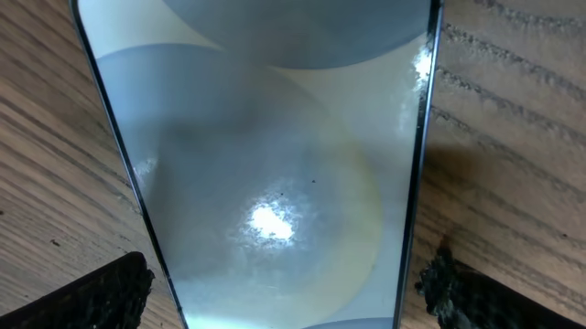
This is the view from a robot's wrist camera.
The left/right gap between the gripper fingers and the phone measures 6 mm left.
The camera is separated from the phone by 73 mm.
